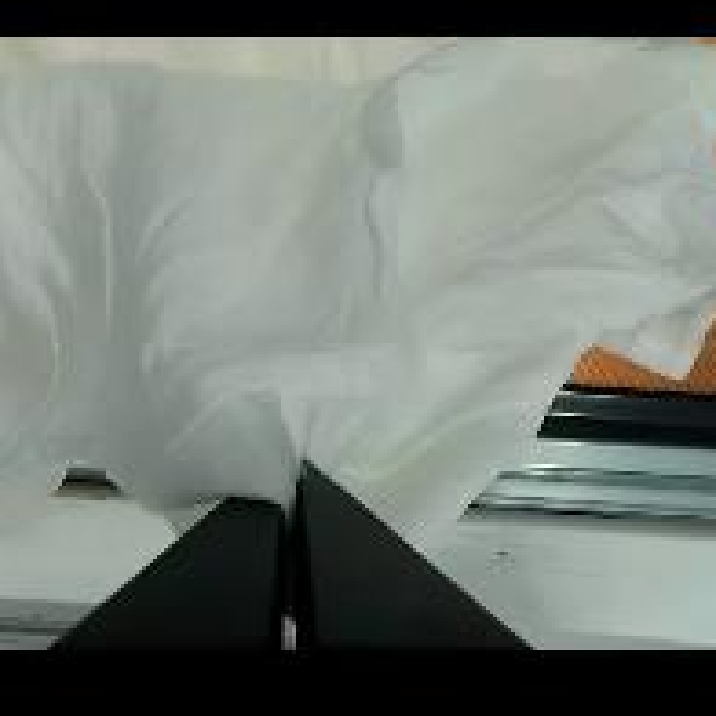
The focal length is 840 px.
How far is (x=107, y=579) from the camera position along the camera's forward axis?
1.409 feet

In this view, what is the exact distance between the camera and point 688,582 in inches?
17.59

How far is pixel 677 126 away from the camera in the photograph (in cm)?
37.4

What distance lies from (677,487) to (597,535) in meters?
0.05

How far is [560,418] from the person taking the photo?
41.9 cm

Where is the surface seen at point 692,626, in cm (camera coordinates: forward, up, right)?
(45.2, -14.1, 17.4)

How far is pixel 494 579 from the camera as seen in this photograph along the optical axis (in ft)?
1.45

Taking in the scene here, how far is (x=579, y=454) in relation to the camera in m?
0.43

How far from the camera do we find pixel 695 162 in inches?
14.87

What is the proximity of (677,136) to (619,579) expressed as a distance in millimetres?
220

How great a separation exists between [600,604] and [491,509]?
80 millimetres

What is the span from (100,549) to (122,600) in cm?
30.2

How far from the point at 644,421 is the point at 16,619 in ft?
1.12

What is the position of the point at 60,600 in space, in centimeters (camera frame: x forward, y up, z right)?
(43.4, -13.0, -15.9)

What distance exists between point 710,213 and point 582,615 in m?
0.21

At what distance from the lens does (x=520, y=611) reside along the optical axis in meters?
0.45

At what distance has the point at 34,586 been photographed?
1.420 feet

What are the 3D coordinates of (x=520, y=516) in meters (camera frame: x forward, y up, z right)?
(0.433, -0.081, 0.082)
